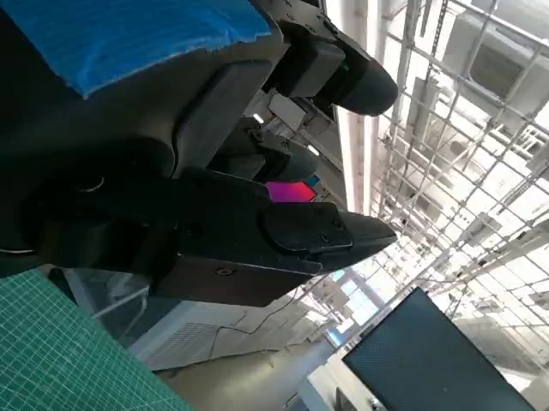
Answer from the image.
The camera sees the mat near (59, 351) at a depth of 34.7 centimetres.
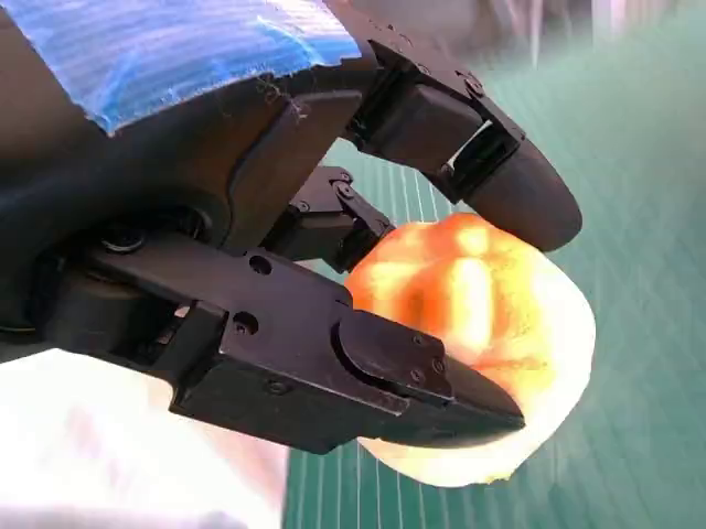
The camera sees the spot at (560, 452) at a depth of 17.8 centimetres.
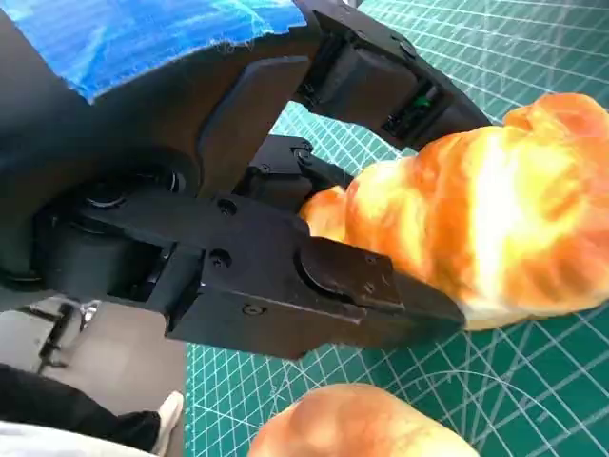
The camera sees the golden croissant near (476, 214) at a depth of 8.9 centimetres.
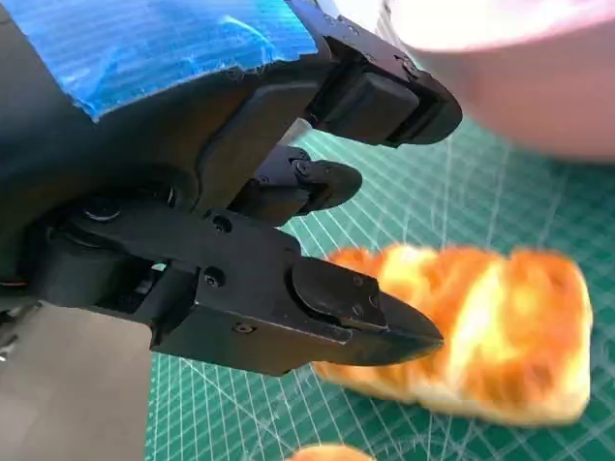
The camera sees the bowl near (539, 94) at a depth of 12.0 centimetres.
